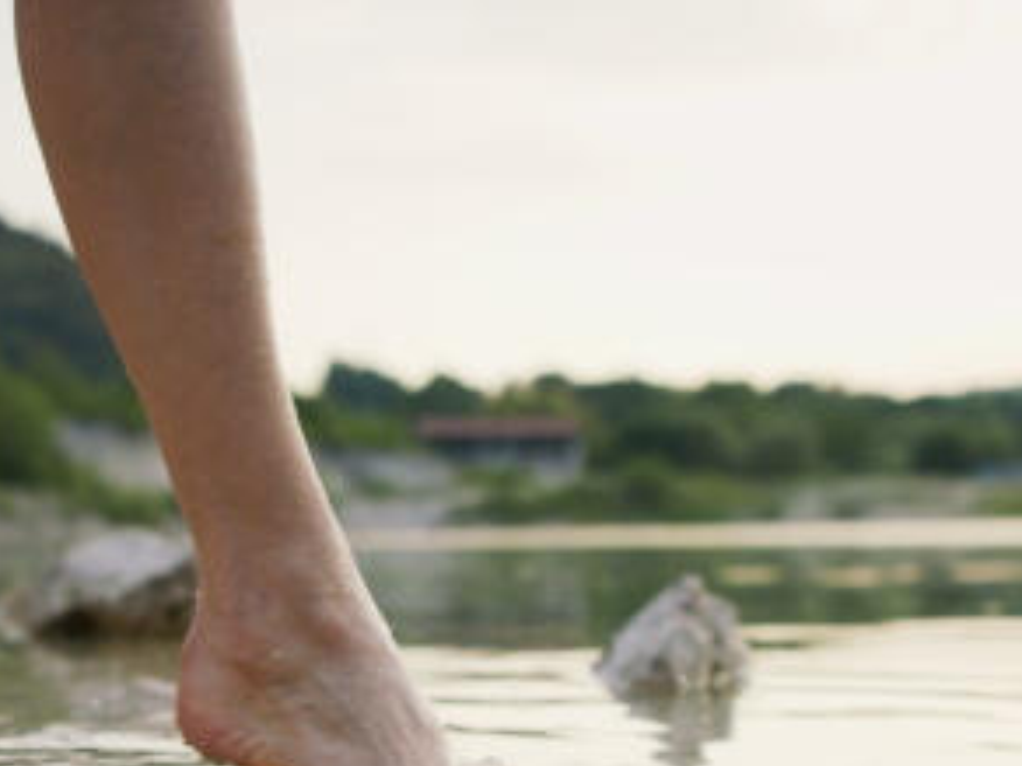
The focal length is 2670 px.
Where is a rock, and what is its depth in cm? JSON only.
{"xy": [117, 589], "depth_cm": 191.9}
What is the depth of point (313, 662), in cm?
85.4
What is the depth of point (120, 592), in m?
1.917
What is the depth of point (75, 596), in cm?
193.5
